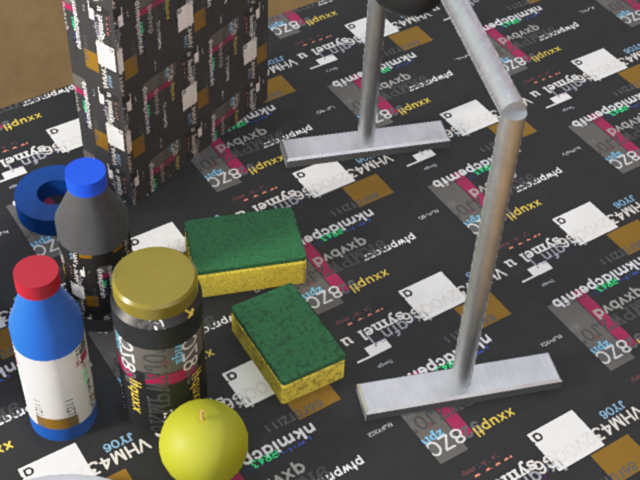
The distance from the bottle at column 51, row 352 to the sponge at column 246, row 251 is 22 centimeters.
Measured from the camera, the bottle at column 51, row 352 is 82 centimeters away.
From the viewpoint of this photo, the sponge at column 246, row 251 is 99 centimeters away.
The camera is separated from the point at column 72, row 154 by 112 centimeters.
The point at column 354, row 391 has a depth from the camera of 94 centimeters.
